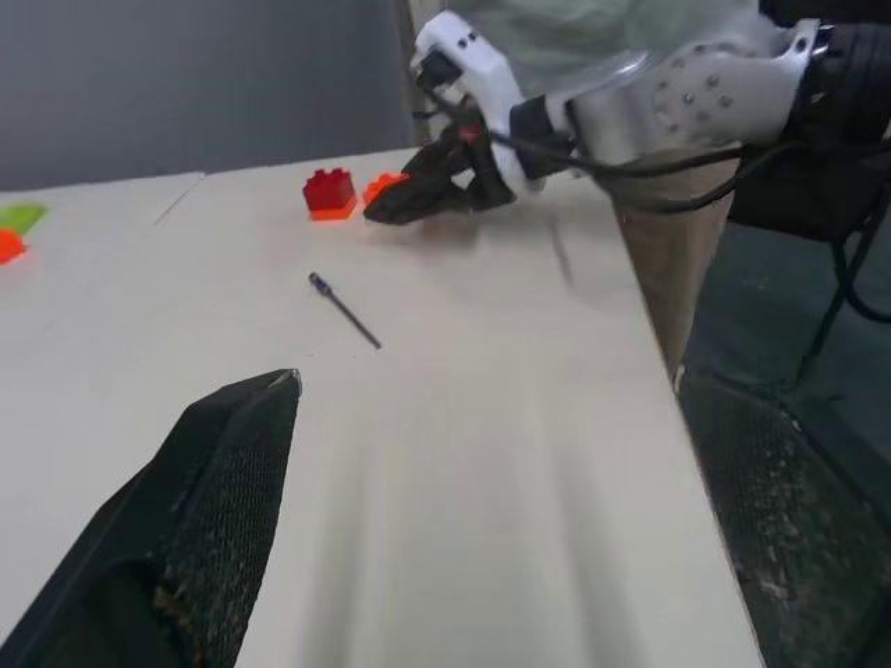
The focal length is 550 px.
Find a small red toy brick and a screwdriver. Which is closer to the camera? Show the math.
Small red toy brick: at (329, 194), depth ≈ 40.9 cm
Screwdriver: at (323, 288), depth ≈ 33.7 cm
Compare the depths: 33.7 < 40.9
Closer to the camera: screwdriver
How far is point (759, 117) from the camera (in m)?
0.27
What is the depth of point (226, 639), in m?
0.07
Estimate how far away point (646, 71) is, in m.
0.28
